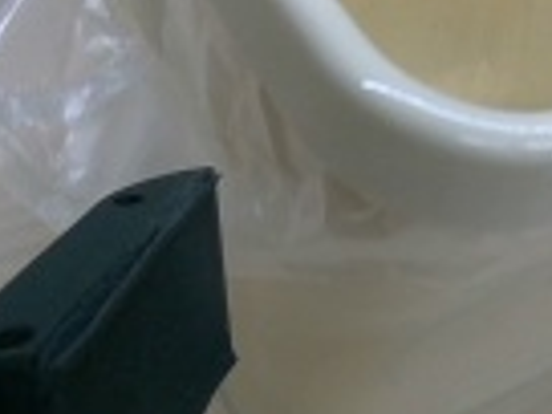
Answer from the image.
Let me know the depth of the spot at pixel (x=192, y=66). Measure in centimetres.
About 17.0 centimetres
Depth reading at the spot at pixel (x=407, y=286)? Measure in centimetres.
About 16.0 centimetres
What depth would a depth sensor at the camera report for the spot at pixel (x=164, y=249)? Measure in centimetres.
About 8.0 centimetres
